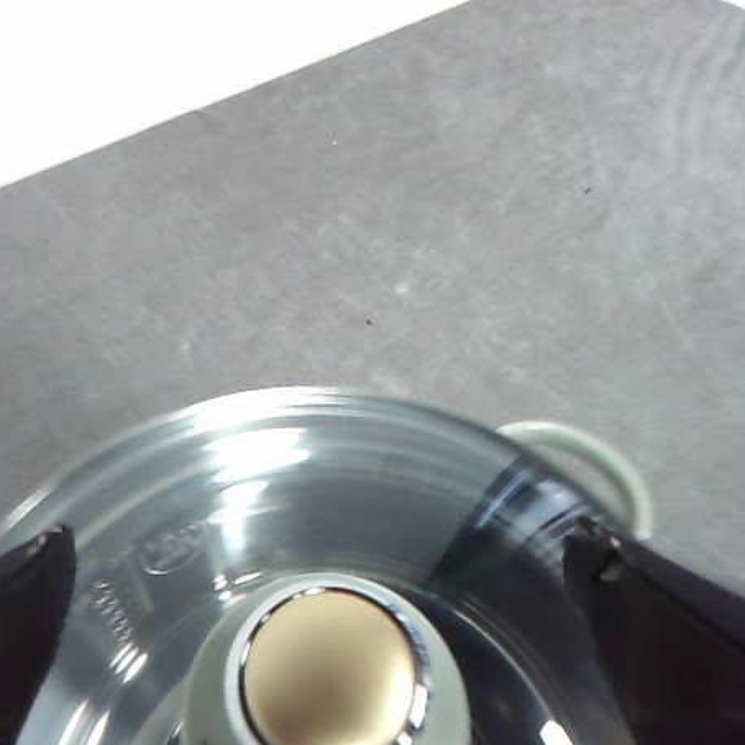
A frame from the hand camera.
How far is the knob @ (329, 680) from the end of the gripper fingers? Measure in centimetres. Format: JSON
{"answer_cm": 5.7}
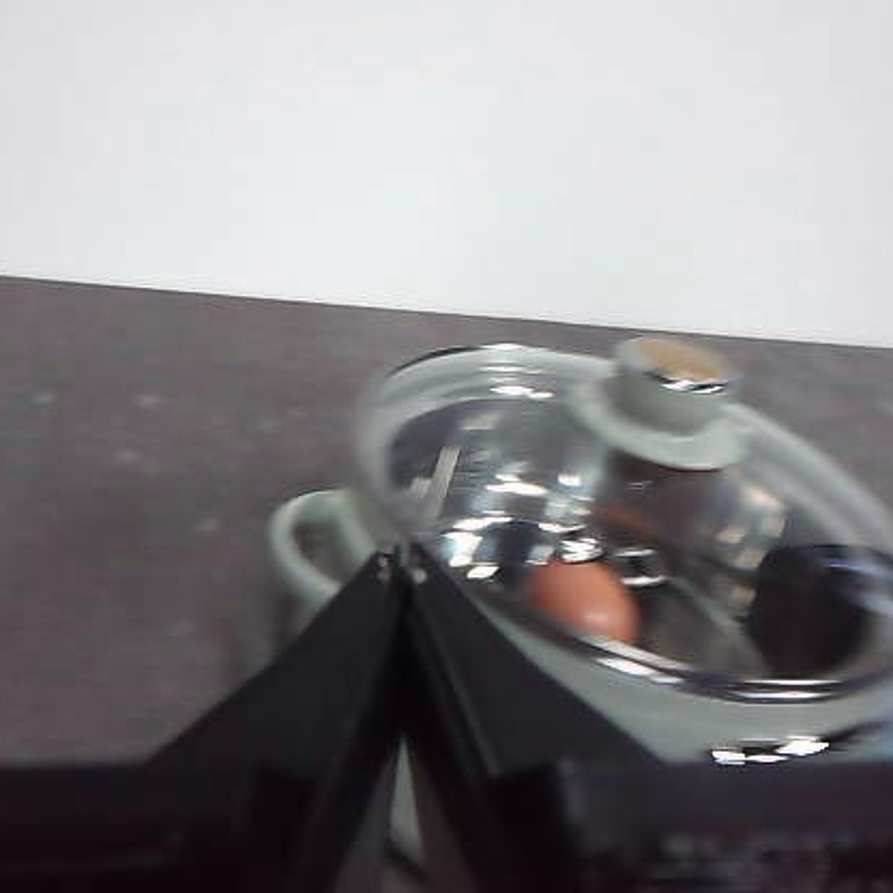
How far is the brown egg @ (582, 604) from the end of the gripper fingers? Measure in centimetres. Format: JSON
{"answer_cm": 30.4}
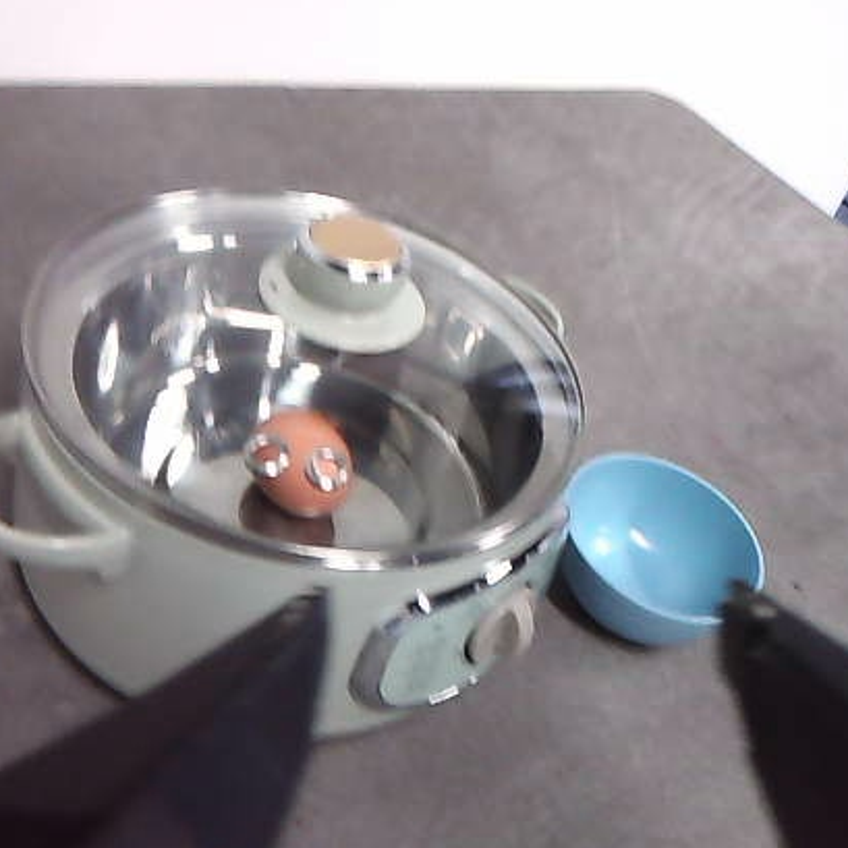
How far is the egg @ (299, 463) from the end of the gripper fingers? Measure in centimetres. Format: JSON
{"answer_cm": 32.8}
